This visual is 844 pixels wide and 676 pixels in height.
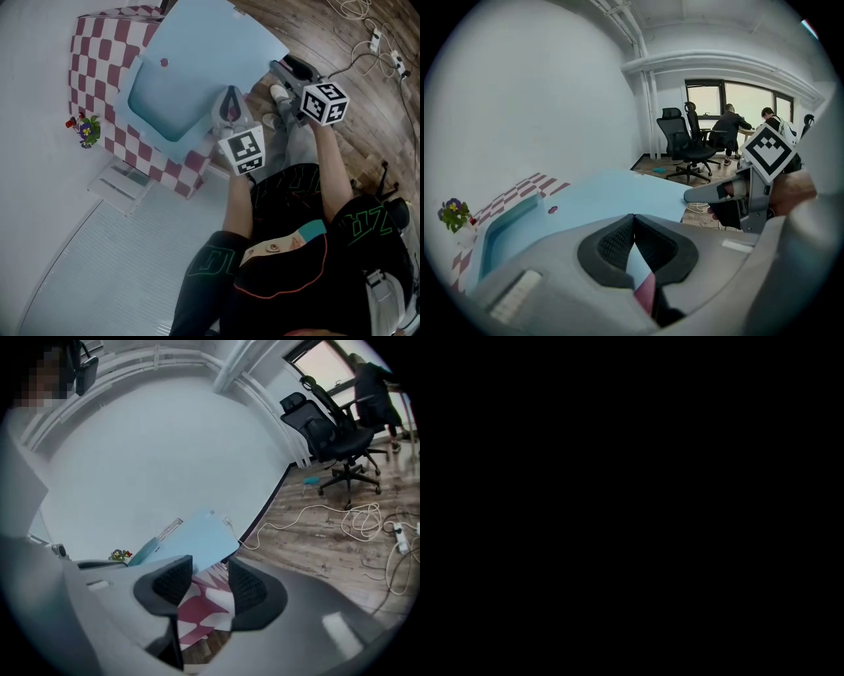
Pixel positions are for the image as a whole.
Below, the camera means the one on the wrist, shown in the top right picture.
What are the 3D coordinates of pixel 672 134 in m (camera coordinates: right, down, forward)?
(0.446, -0.385, 1.064)

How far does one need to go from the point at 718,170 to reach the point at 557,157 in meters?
2.316

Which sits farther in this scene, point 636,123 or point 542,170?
point 636,123

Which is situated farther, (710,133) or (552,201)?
(710,133)

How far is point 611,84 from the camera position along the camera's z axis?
119.0 centimetres

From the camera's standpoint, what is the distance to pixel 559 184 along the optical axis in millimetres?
317

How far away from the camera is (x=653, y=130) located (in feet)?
6.731

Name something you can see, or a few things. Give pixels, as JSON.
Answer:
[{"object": "window", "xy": [732, 99]}]

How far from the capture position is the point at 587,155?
951 millimetres

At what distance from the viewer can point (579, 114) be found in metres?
0.815

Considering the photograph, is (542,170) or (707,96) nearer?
(542,170)

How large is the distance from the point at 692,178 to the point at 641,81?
2.097 meters

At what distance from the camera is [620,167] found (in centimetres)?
153.8

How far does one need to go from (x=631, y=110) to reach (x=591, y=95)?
1.058 meters

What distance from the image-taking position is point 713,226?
0.719 metres

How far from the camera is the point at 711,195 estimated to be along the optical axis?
0.418 feet

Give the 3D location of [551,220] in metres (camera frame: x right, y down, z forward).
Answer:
(-0.176, 0.113, 0.162)

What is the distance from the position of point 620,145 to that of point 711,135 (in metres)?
1.513
